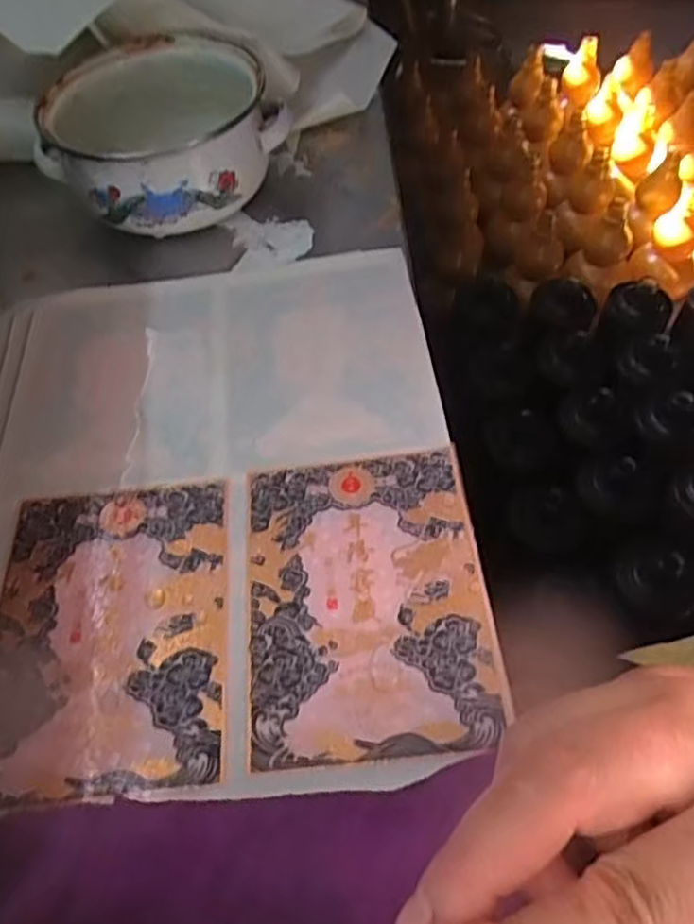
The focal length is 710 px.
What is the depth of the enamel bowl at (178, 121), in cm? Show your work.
Opposite edges: (35, 130), (290, 130)
Physical size: about 16.4 cm
Size in pixels = 290 - 35 = 255 px
Distance = focal length * physical size / size in pixels = 710 * 16.4 / 255 = 45.7 cm
